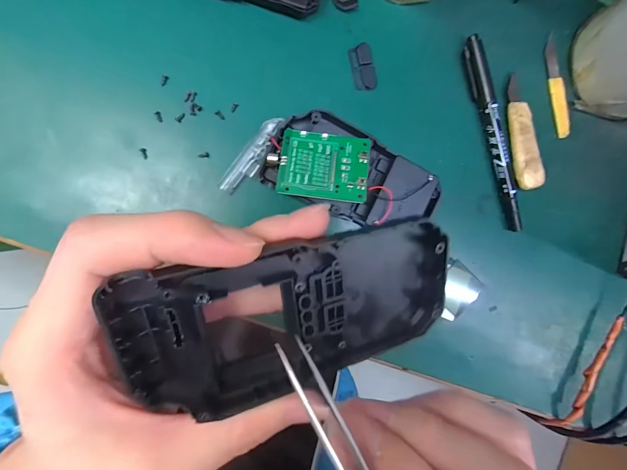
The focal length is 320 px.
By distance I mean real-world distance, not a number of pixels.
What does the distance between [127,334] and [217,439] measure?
52mm

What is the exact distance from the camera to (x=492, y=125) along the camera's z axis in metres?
0.223

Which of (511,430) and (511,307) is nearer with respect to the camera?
(511,430)

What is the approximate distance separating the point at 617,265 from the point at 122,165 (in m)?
0.370

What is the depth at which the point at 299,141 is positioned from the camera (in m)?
0.204

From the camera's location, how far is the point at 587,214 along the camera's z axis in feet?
0.811

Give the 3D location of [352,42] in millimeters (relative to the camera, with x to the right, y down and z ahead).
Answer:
(26, -130, 215)

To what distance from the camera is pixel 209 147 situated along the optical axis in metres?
0.205

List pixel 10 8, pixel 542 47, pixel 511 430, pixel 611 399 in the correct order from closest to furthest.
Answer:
1. pixel 511 430
2. pixel 10 8
3. pixel 542 47
4. pixel 611 399

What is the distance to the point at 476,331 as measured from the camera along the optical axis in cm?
24.1

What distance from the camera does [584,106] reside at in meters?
0.236

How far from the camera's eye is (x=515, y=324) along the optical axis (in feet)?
0.805

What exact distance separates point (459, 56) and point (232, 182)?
181 mm

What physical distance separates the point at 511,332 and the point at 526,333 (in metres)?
0.015

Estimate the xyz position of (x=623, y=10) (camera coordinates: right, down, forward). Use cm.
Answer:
(19.9, -14.4, 20.5)

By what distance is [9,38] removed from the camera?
0.185 m

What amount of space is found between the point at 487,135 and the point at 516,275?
0.109m

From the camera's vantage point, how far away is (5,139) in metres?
0.188

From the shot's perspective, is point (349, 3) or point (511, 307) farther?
point (511, 307)

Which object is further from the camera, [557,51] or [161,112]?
[557,51]

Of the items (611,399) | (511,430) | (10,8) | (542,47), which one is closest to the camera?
(511,430)

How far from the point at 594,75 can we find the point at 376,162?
16.3 centimetres

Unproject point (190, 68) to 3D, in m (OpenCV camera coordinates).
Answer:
(-0.078, -0.106, 0.203)
